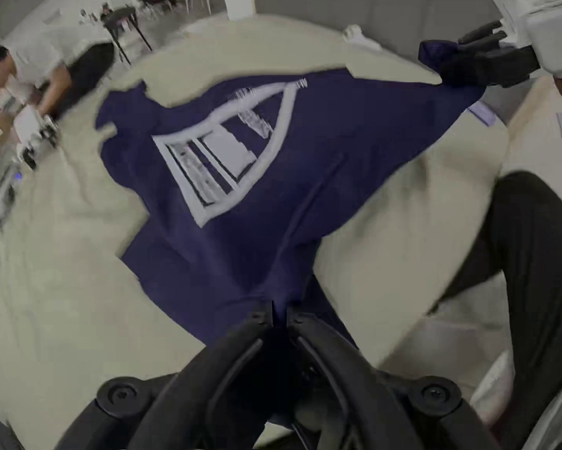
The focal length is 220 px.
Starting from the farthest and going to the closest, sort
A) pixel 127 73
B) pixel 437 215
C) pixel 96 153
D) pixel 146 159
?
pixel 127 73 > pixel 96 153 > pixel 146 159 > pixel 437 215

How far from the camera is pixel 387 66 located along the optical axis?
421 mm

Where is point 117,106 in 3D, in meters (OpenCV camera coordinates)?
(-0.415, -0.295, 0.402)

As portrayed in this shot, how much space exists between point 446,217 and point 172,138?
17.32 inches

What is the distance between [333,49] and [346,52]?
37 mm

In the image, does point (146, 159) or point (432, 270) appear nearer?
point (432, 270)

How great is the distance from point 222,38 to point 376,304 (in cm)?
87.0

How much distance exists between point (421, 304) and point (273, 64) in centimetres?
56.1

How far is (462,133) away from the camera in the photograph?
315 millimetres

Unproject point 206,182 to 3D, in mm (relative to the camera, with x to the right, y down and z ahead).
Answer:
(-98, -56, 276)

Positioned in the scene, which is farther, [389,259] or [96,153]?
[96,153]

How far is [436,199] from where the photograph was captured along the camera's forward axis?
0.874 feet

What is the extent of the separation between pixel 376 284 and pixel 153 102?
1.702 ft

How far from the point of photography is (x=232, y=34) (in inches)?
22.61

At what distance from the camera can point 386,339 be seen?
0.207 meters

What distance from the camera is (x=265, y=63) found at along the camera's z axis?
44.3 centimetres

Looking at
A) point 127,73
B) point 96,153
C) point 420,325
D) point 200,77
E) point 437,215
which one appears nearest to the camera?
point 420,325

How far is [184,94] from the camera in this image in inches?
16.24

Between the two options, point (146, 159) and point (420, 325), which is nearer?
point (420, 325)

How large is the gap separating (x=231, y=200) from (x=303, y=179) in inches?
3.61

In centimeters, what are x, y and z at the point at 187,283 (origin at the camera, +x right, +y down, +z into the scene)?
(-10.8, 6.9, 23.6)

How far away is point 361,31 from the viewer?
0.479 metres

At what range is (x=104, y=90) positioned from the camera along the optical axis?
0.525 m
